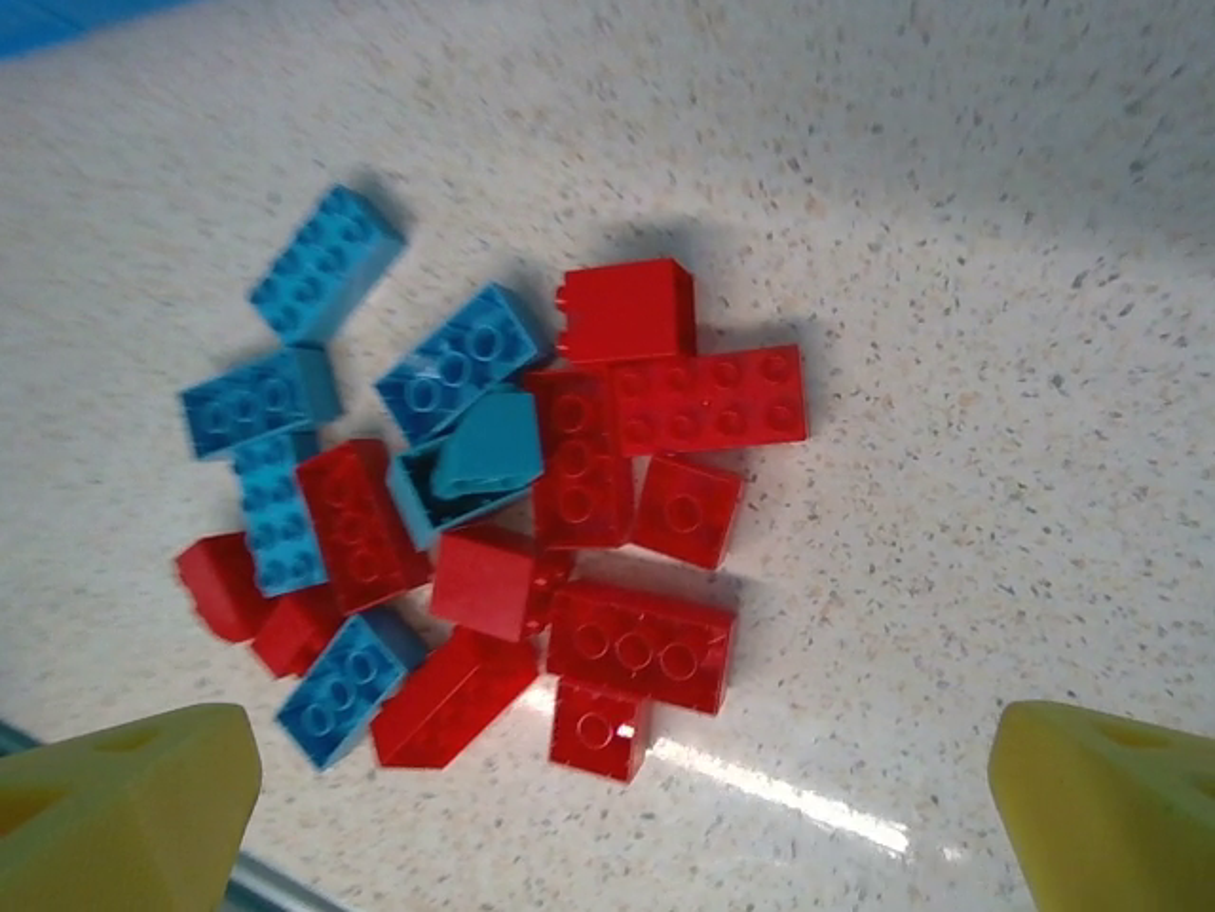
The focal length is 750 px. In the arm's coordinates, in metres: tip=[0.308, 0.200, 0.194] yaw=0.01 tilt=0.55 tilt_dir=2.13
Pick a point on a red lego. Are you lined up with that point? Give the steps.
Red lego: at (731, 399)
Going straight down, the gripper lands at: (772, 559)
Offset right in the picture ~ -0.010 m
Offset up in the picture ~ 0.055 m
Picture right, in the arm's axes = (cos(yaw), sin(yaw)) = (cos(0.01), sin(0.01)) = (1.000, 0.010)
Picture up, in the arm's axes = (-sin(yaw), cos(yaw)) = (-0.010, 1.000)
Move = offset right * picture right + offset up * picture up = -0.010 * (1.000, 0.010) + 0.055 * (-0.010, 1.000) = (-0.011, 0.055) m
Target = tip + move = (0.308, 0.200) + (-0.011, 0.055) = (0.297, 0.255) m
Distance to move = sqrt((-0.011)**2 + 0.055**2) = 0.056 m
Lined up (within 0.02 m)? 0.056 >= 0.02, so no
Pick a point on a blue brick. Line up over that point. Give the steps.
Blue brick: at (361, 669)
Going straight down, the gripper lands at: (772, 559)
Offset right in the picture ~ -0.161 m
Offset up in the picture ~ -0.048 m
Picture right, in the arm's axes = (cos(yaw), sin(yaw)) = (cos(0.01), sin(0.01)) = (1.000, 0.010)
Picture up, in the arm's axes = (-sin(yaw), cos(yaw)) = (-0.010, 1.000)
Move = offset right * picture right + offset up * picture up = -0.161 * (1.000, 0.010) + (-0.048) * (-0.010, 1.000) = (-0.161, -0.050) m
Target = tip + move = (0.308, 0.200) + (-0.161, -0.050) = (0.147, 0.150) m
Distance to move = sqrt((-0.161)**2 + (-0.050)**2) = 0.169 m
Already lined up (within 0.02 m)? 0.169 >= 0.02, so no
